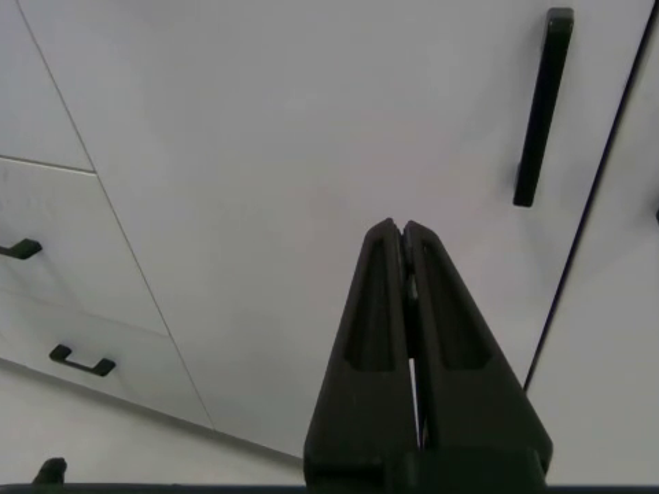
Q1. The white cabinet door at [317, 179] from the point at [507, 26], distance?
A1. About 137mm

Q2. Please report the distance between the lens and the white cabinet door at [317, 179].
A2. About 282mm

Q3. If I'm looking through this camera, how far away is the point at [109, 92]?
A3. About 301mm

Q4. If I'm looking through this camera, how far away is the point at [614, 133]?
A4. About 204mm

